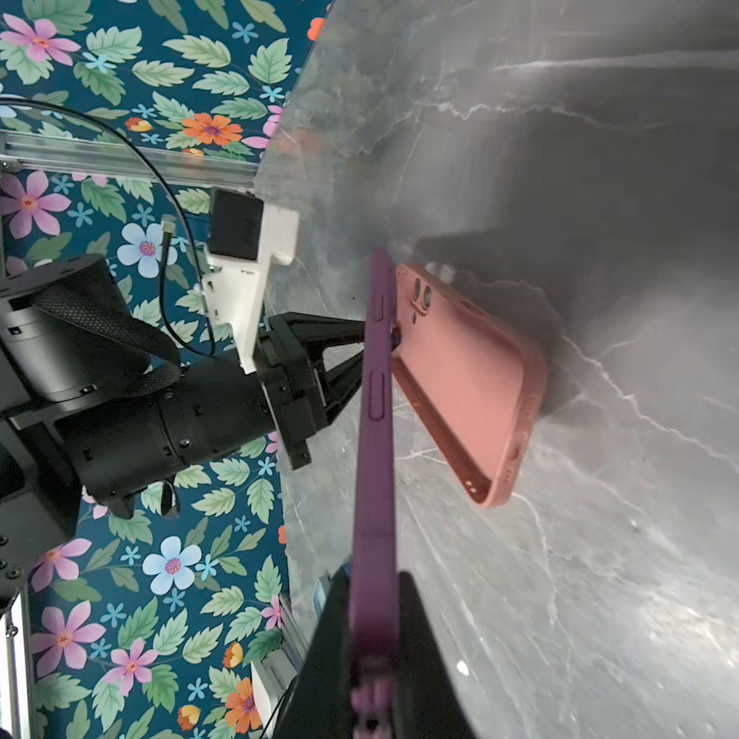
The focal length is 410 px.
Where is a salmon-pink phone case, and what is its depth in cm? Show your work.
Position in the image: (467, 367)
Opposite edges: (406, 264), (524, 453)
Size in pixels = sqrt((524 - 406)^2 + (453 - 264)^2) = 223 px
True size: about 13.3 cm
Distance from the camera = focal length * true size / size in pixels = 410 * 13.3 / 223 = 24.5 cm
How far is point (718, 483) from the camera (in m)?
0.14
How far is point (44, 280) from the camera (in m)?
0.18
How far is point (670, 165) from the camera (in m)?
0.15
